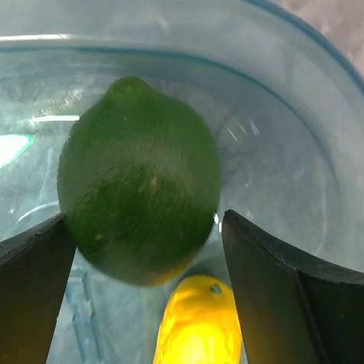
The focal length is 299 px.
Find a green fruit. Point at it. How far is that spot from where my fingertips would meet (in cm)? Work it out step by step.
Where the fingertips would meet: pixel (148, 217), depth: about 14.9 cm
Green fruit: pixel (138, 178), depth: about 10.8 cm
Forward = object depth - fingertip depth = 10.8 - 14.9 = -4.1 cm
Right of the fingertips: about -0.2 cm
Down from the fingertips: about -1.9 cm
Distance = sqrt(forward^2 + right^2 + down^2) = sqrt((-4.1)^2 + (-0.2)^2 + (-1.9)^2) = 4.5 cm
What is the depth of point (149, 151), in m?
0.108
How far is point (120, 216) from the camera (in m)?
0.111
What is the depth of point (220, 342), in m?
0.151
